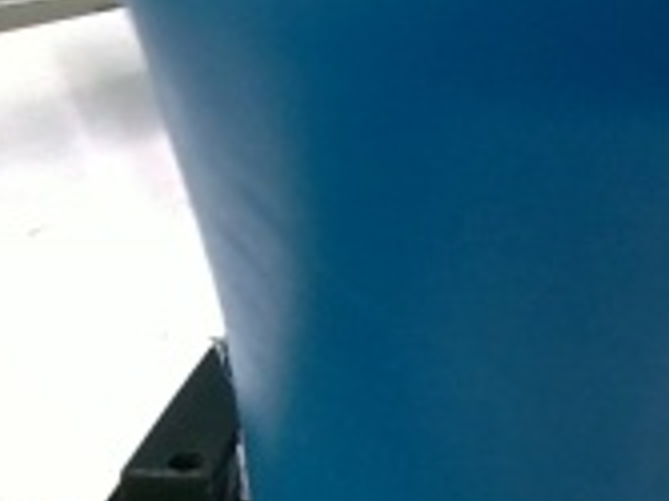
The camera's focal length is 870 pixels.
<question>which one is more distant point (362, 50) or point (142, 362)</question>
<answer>Point (142, 362).</answer>
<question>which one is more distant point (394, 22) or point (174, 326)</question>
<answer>Point (174, 326).</answer>
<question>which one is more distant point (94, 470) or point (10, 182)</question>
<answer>Point (10, 182).</answer>
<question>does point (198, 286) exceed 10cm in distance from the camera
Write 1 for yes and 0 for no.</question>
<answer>1</answer>
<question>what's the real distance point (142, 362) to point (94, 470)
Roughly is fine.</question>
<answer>4cm.</answer>
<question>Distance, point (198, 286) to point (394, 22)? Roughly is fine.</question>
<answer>25cm.</answer>
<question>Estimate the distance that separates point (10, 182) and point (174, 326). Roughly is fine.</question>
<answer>14cm.</answer>
